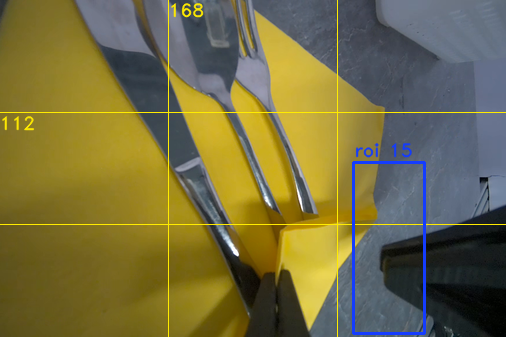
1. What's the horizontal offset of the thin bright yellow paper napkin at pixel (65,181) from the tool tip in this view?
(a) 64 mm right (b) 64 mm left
b
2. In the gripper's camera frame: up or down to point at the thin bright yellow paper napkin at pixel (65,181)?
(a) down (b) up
b
